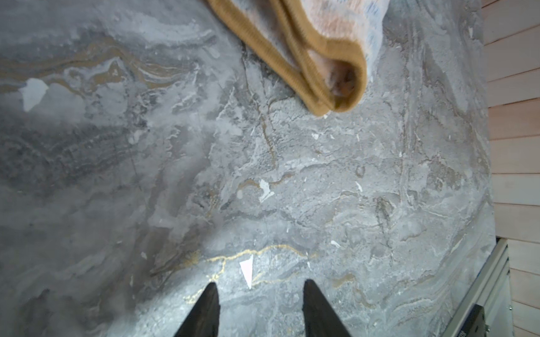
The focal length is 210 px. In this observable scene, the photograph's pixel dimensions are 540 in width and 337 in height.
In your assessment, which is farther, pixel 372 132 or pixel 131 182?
pixel 372 132

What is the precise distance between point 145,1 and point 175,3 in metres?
0.015

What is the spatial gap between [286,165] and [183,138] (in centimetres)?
7.2

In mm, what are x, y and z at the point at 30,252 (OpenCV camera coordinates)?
(-96, 32, 80)

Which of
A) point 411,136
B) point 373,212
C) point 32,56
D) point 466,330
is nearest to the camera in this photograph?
point 32,56

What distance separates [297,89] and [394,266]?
0.679 ft

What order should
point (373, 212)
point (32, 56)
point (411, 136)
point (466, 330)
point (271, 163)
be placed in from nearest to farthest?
1. point (32, 56)
2. point (271, 163)
3. point (373, 212)
4. point (411, 136)
5. point (466, 330)

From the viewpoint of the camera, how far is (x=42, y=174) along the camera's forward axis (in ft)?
0.271

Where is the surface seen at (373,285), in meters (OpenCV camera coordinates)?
(0.101, 0.108, 0.211)

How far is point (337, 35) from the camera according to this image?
0.462ft

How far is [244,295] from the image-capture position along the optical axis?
0.133 metres

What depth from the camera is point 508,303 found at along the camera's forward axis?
1.604 feet

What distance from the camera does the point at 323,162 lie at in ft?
0.571

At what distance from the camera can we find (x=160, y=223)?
4.20 inches

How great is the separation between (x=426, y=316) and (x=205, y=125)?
0.345 metres

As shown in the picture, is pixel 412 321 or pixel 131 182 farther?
pixel 412 321

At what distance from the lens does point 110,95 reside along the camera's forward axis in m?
0.095

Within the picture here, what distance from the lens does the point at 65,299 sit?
3.37 inches

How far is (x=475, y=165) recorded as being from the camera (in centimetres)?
38.7

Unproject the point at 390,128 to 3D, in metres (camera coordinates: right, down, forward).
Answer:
(0.127, -0.039, 0.231)

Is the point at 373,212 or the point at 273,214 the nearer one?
the point at 273,214

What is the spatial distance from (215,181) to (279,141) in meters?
0.052

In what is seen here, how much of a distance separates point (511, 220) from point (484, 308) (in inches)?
8.55
